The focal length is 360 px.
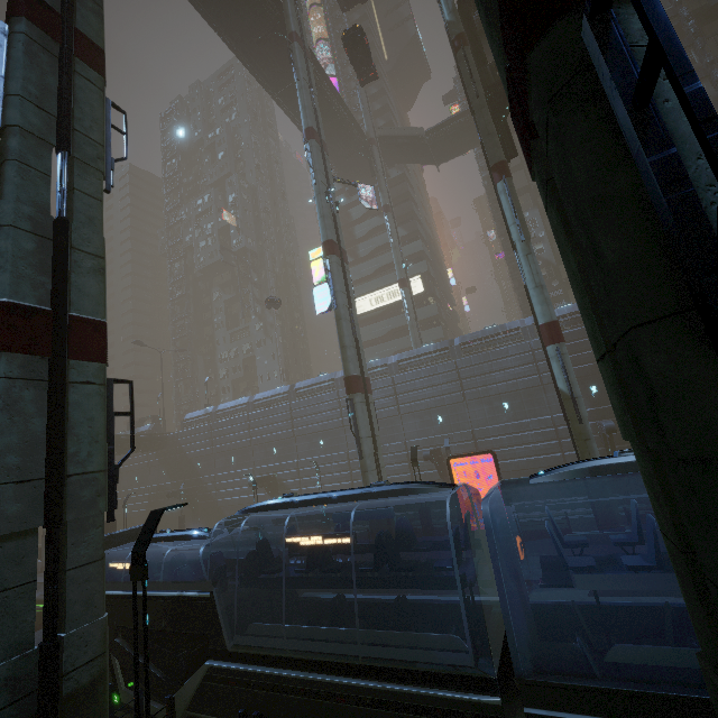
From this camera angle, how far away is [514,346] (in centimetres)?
2908

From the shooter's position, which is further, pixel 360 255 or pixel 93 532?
pixel 360 255

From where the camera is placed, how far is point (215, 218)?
65.4 meters

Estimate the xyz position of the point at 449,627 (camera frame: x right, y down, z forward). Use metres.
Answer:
(2.20, 6.54, 8.73)

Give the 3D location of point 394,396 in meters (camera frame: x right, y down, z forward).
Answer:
(3.27, 3.48, 33.25)

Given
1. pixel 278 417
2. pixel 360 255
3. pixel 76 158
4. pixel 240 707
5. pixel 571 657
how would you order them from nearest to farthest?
pixel 571 657, pixel 240 707, pixel 76 158, pixel 278 417, pixel 360 255

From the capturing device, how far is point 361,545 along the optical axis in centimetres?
956

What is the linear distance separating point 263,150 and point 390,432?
69.0 m

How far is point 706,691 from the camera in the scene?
4.93 meters

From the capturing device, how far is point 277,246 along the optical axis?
69.8 meters

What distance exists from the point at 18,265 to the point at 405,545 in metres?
11.1

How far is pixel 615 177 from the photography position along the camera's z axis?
2.57 metres

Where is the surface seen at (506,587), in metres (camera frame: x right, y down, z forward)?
(2.62, 4.05, 6.37)

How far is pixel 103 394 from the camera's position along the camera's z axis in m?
8.56

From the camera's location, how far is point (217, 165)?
72250 millimetres

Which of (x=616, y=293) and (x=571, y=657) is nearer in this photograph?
(x=616, y=293)

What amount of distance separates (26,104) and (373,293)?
4062cm

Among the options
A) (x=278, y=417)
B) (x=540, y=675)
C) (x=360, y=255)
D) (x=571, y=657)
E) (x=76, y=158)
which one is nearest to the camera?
(x=540, y=675)

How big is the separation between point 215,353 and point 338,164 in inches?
1512

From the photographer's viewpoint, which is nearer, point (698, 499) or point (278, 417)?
point (698, 499)

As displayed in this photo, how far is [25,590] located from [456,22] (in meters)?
30.5

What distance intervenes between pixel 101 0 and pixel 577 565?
20078 mm

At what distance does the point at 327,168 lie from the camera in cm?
2530
